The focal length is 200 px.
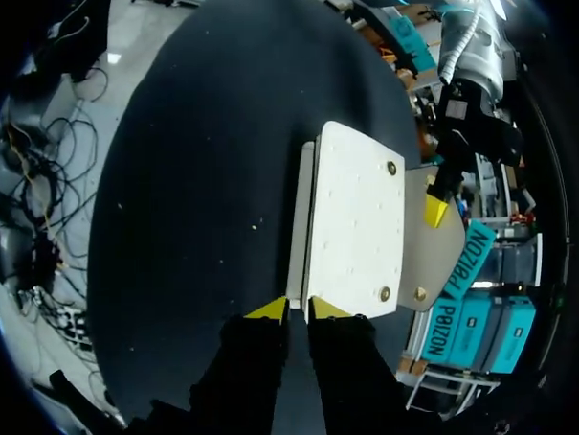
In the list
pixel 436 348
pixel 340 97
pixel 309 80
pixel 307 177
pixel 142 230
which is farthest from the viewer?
pixel 436 348

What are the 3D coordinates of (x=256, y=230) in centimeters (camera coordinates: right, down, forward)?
(-3.3, 1.3, 19.6)

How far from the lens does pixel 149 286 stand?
0.132 metres

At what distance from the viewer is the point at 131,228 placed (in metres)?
0.127

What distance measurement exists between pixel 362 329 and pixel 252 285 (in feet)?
0.464

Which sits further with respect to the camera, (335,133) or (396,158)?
(396,158)

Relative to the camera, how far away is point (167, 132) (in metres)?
0.145

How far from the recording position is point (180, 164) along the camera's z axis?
0.154 meters

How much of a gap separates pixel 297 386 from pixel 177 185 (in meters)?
0.292

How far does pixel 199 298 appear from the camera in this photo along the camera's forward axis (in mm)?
157

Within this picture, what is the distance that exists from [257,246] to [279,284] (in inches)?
1.93

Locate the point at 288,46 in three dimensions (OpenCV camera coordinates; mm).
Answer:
(-6, -264, 231)

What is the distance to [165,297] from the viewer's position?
0.139 metres

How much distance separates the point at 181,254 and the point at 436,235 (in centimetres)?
27.6

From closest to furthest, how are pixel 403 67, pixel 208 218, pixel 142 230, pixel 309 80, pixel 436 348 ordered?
pixel 142 230
pixel 208 218
pixel 309 80
pixel 436 348
pixel 403 67

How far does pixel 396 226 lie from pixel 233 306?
0.198 metres

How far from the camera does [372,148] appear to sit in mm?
205

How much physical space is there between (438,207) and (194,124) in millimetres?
273

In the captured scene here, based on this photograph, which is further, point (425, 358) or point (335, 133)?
point (425, 358)

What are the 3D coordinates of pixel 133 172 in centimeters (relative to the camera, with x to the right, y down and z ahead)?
(-12.9, -3.7, 12.8)

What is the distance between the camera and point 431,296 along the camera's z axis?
0.634 feet

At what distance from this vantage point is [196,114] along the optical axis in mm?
161

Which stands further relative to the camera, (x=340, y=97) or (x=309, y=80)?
(x=340, y=97)
